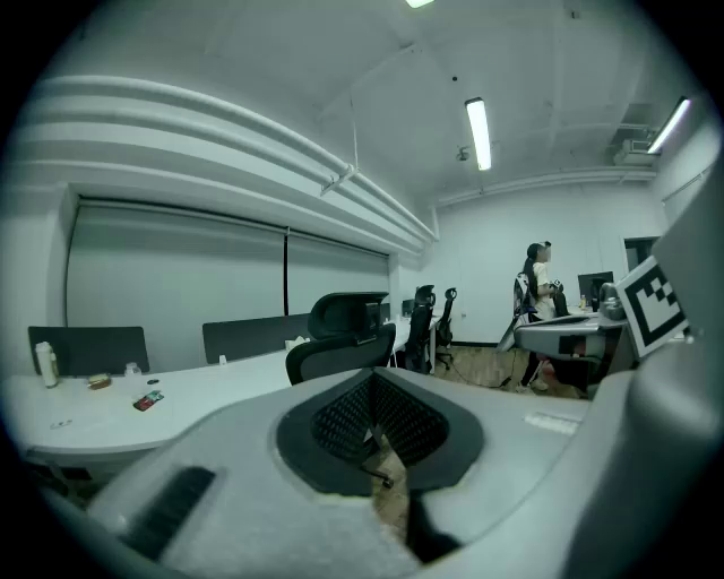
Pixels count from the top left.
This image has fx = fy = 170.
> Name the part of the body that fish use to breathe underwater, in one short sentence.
Fish breathe underwater using their gills.
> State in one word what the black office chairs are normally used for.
sitting
> Can you tell if the chair near x=338, y=331 is more than 130 centimeters away from the camera?
No.
> Which has the lower depth value, the surface at x=334, y=227 or the surface at x=482, y=228?
I'd say the surface at x=334, y=227.
> How far does the camera sit from the surface at x=264, y=325 in centimetres?
About 96.3 centimeters.
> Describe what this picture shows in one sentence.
A wide fisheye view of a white-walled office with long desks, black chairs and a person standing in the background, with pale robot or gripper parts in the foreground.
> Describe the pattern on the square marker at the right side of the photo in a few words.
black and white blocky pattern
